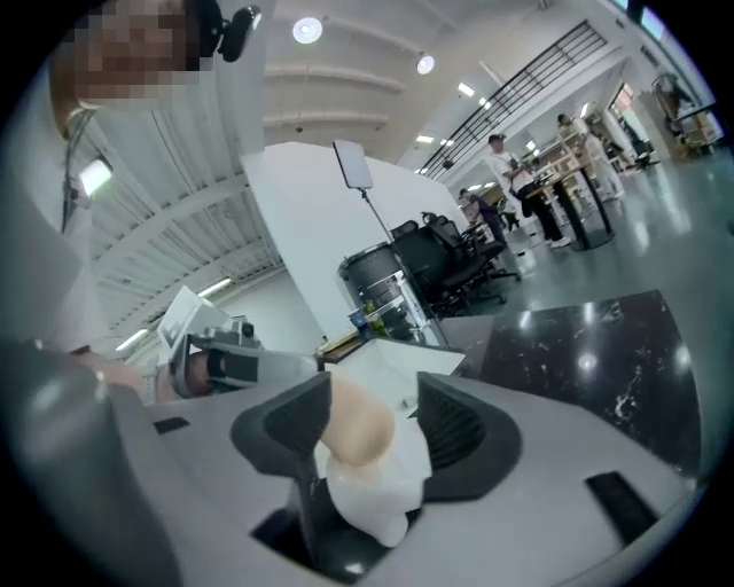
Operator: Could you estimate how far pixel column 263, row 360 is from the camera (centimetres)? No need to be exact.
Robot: 12 cm.
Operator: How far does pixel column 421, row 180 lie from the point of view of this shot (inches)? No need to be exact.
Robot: 127 in.
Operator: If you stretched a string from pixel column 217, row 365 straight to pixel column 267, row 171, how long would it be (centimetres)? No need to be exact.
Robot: 175 cm.
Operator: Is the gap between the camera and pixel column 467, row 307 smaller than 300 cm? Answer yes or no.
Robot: Yes.
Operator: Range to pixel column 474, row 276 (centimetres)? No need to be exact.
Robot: 120 cm.
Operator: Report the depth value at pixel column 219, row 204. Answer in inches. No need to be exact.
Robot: 67 in.
